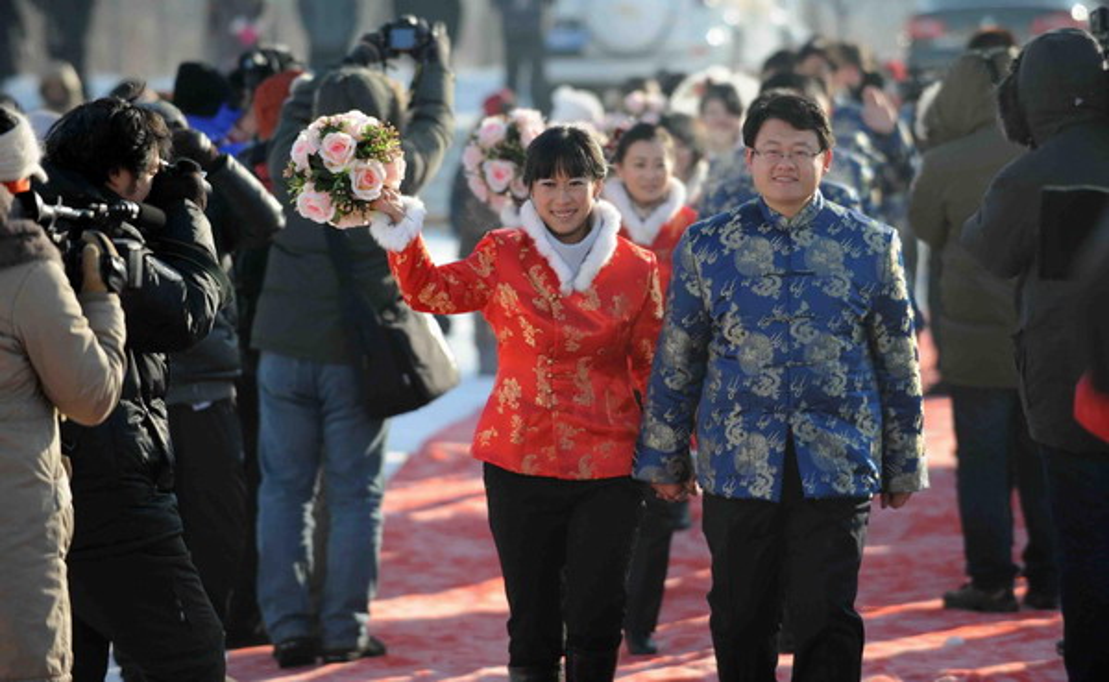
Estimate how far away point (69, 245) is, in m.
10.13
